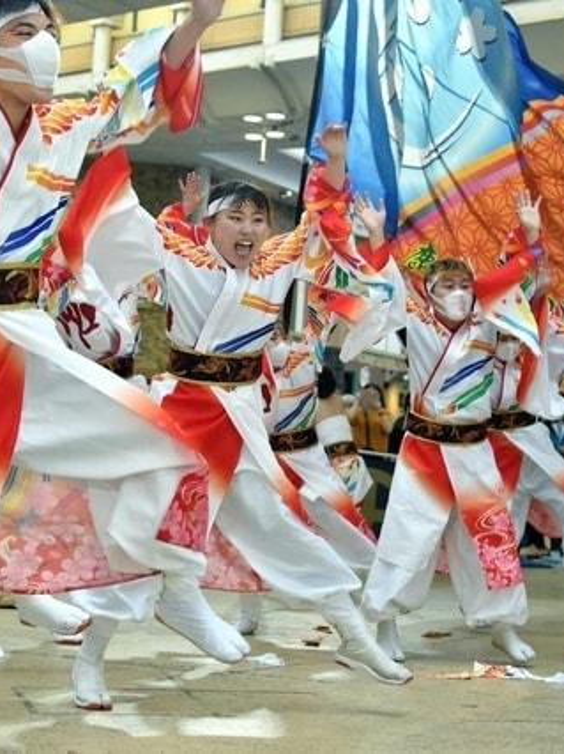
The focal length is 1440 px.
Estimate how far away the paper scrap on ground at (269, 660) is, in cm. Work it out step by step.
Edge pixels: (248, 660), (284, 660)
True size ~ 13.1 cm
Size in the image = 284 - 248 = 36 px
Depth = focal length * true size / size in the image = 1440 * 13.1 / 36 = 524.0 cm
